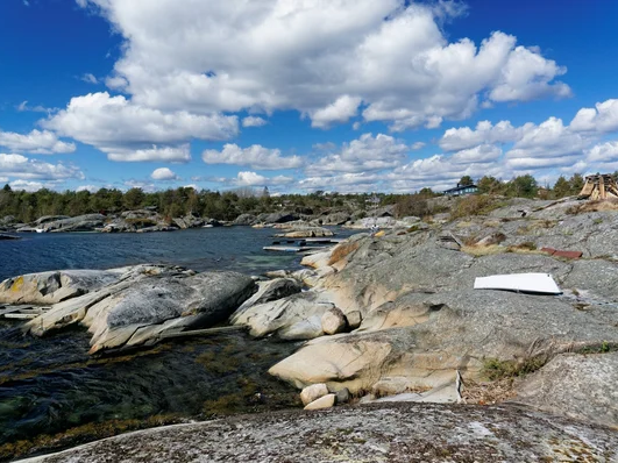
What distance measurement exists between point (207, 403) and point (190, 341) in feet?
21.1

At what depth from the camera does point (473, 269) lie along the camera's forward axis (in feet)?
62.3

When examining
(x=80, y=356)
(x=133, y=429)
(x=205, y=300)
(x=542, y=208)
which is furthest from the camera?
(x=542, y=208)

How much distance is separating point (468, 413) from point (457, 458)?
6.50ft

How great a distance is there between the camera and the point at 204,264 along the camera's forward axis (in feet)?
140

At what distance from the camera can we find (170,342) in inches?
702

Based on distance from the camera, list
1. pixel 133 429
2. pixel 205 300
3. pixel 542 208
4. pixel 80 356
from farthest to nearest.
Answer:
pixel 542 208 → pixel 205 300 → pixel 80 356 → pixel 133 429

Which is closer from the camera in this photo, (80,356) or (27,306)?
(80,356)

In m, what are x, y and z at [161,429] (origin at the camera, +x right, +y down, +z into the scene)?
(-3.36, 4.51, 8.18)

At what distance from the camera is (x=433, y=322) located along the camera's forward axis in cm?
1321

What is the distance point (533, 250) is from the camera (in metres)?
21.1

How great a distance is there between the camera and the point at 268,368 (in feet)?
49.6

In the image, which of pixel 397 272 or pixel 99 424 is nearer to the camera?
pixel 99 424

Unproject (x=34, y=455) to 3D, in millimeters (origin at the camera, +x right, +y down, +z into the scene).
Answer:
(-7124, 5815, 9246)

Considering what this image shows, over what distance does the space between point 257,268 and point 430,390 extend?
30.9 m

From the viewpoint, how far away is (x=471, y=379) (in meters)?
10.6

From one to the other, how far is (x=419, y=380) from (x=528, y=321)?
378 centimetres

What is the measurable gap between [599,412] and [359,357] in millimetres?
6453

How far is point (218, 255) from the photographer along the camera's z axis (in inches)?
2019

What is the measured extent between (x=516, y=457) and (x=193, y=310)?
17.1 m

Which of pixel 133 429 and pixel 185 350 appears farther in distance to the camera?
pixel 185 350

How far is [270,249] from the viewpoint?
5637 centimetres

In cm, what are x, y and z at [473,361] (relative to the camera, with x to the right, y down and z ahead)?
(492, 391, 1115)
